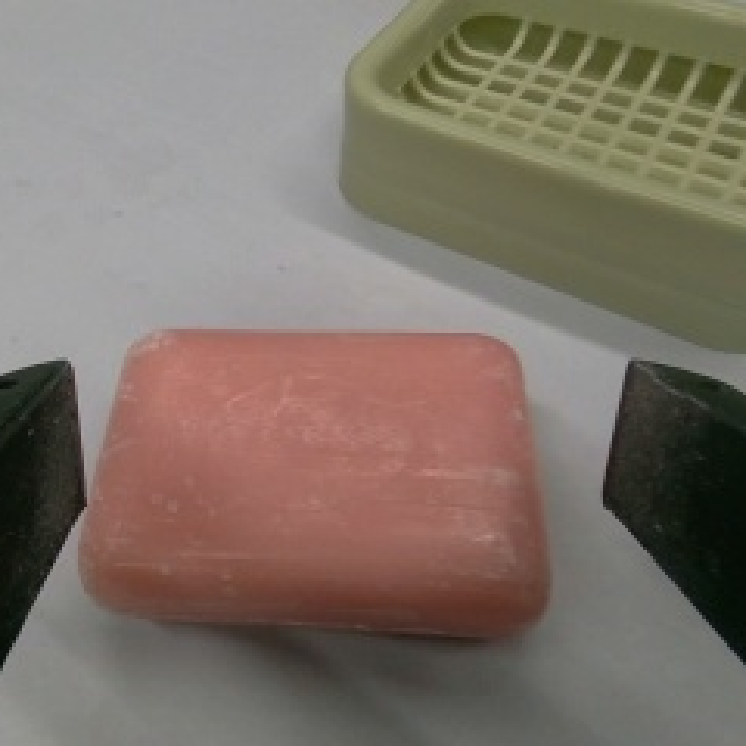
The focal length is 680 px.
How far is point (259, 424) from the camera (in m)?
0.119
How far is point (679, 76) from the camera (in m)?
0.187
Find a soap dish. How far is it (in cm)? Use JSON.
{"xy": [648, 147], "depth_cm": 17.0}
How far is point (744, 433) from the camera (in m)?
0.074
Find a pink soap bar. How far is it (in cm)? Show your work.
Location: (318, 489)
Edges: (94, 484), (536, 484)
Span in pixels = 536 - 94 = 442 px
Actual span ≈ 7.4 cm
Depth = focal length × actual span / span in pixels = 680 × 7.4 / 442 = 11.4 cm
